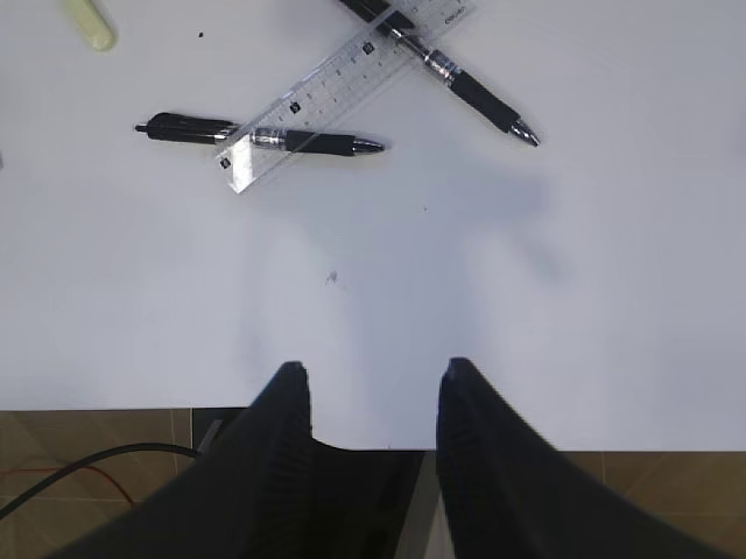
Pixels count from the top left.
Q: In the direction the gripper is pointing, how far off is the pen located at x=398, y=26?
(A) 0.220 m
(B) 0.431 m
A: A
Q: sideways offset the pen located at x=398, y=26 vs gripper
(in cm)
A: Right: 1.9 cm
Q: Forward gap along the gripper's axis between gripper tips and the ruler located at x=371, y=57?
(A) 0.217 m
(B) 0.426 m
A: A
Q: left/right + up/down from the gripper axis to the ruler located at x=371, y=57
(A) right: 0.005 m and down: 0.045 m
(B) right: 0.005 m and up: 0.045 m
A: B
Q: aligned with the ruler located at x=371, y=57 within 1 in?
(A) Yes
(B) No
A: B
